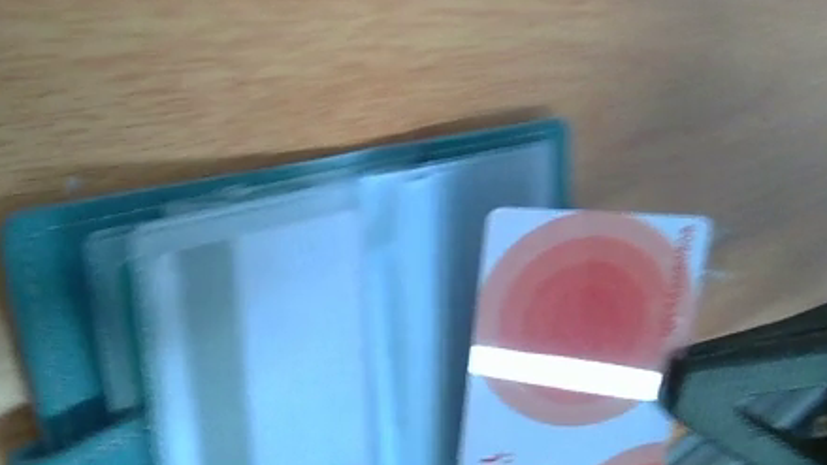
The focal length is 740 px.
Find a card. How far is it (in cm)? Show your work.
Position in the image: (586, 294)
Edges: (470, 363), (659, 387)
Size in pixels = √((659 − 470)² + (387 − 363)²) = 191 px
Physical size ≈ 4.8 cm
Depth = focal length × physical size / size in pixels = 740 × 4.8 / 191 = 18.6 cm
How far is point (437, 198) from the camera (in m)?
0.18
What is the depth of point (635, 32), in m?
0.24
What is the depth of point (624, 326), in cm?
17.5
